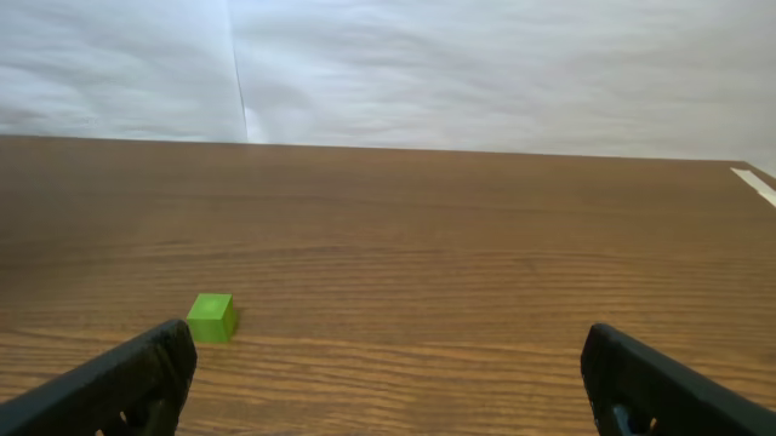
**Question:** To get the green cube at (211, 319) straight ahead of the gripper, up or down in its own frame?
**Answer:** It's down.

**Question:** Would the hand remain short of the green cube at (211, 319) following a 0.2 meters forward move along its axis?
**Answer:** Nope.

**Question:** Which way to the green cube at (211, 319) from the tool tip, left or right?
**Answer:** Left, I think.

